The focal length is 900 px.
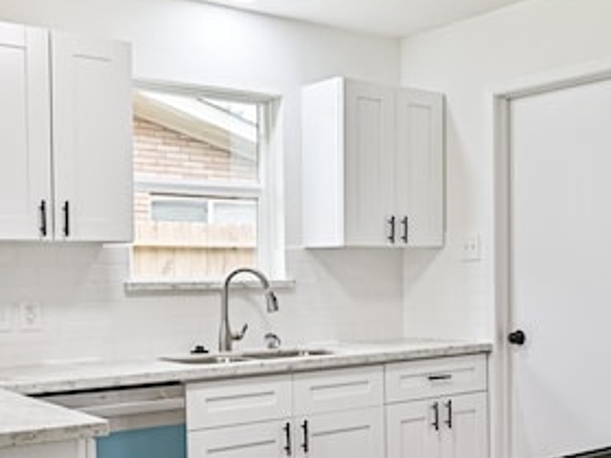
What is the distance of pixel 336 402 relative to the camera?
3542mm

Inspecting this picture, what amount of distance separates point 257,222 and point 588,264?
1578 mm

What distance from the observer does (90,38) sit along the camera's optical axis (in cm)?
350

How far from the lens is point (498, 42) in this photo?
410 cm

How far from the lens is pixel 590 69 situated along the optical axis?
3620 mm

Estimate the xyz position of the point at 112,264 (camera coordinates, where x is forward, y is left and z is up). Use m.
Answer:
(3.84, 0.78, -0.15)

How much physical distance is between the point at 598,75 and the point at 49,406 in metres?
2.48

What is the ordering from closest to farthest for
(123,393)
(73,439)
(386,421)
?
(73,439)
(123,393)
(386,421)

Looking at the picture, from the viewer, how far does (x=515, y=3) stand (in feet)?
13.1

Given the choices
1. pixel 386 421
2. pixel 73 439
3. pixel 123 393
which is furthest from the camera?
pixel 386 421

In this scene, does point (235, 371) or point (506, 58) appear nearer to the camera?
point (235, 371)

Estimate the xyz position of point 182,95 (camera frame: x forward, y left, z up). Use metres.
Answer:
(4.20, 0.54, 0.60)

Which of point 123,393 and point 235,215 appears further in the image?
point 235,215

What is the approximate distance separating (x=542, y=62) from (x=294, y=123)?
122 centimetres

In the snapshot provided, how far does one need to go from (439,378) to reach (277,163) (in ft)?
4.27

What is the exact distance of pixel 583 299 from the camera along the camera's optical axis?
3710 millimetres

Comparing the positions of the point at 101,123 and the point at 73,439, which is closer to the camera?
the point at 73,439

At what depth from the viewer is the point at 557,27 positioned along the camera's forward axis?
380cm

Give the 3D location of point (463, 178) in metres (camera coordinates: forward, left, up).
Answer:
(4.30, -0.77, 0.24)

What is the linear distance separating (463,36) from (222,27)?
1.13 m

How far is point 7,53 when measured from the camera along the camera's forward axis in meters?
3.33

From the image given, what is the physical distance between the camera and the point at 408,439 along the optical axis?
375 centimetres

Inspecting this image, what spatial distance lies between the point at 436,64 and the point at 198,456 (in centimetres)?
232
